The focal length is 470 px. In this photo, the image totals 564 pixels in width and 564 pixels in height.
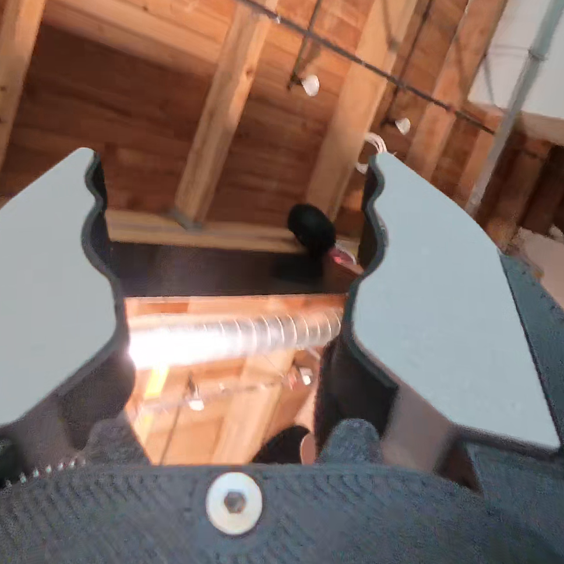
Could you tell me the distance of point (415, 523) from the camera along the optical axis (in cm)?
5.7

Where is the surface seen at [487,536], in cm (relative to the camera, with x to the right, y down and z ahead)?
(2.0, 2.4, 5.7)

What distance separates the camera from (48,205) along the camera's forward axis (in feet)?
0.31

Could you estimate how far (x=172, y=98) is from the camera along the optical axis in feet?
8.72

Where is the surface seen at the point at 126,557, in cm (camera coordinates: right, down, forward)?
(-1.6, 2.6, 5.2)

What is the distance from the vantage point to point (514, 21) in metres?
4.47

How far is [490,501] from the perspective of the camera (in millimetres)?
63

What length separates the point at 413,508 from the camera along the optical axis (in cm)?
5.8

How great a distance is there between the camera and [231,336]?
2833mm

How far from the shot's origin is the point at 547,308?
86 mm

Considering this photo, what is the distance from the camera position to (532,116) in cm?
467.4
